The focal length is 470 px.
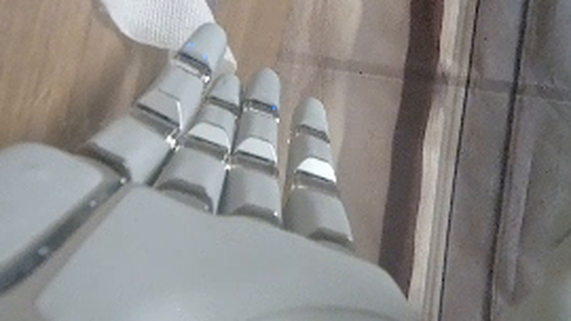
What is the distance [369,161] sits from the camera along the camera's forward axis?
0.523 m

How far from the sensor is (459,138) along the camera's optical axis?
507 mm

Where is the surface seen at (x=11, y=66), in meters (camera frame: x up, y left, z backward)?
(0.025, 0.078, -0.133)

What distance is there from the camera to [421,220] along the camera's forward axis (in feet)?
1.693

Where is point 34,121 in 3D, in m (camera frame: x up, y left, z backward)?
(0.012, 0.079, -0.149)

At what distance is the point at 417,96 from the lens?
1.685ft

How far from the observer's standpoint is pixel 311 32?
53.2cm

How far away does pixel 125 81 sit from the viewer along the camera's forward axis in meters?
0.199

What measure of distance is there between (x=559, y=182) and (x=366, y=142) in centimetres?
19.9

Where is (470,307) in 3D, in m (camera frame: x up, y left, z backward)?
(-0.141, -0.196, -0.512)

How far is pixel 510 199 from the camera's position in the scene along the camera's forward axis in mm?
500

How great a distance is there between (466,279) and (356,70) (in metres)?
0.238

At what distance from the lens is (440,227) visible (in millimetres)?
514

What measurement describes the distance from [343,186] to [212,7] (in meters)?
0.289

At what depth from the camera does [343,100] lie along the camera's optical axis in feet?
1.731
